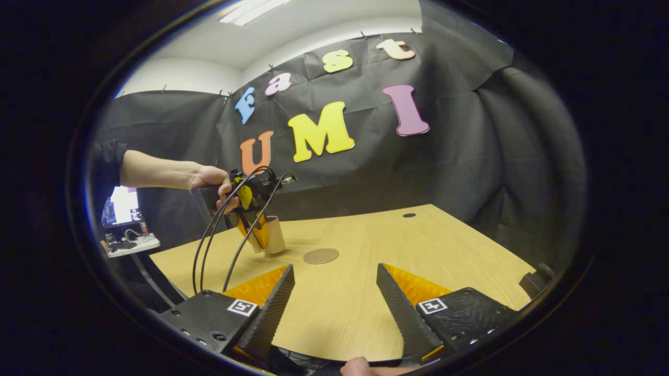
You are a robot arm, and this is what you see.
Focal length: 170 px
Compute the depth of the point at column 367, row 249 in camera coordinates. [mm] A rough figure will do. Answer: 377
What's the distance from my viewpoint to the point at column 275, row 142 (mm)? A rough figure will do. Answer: 922
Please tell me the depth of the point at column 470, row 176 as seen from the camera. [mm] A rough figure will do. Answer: 553
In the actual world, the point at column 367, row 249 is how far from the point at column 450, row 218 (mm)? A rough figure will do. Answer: 308
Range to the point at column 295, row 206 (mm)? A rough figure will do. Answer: 876
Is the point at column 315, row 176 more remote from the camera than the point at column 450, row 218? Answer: Yes
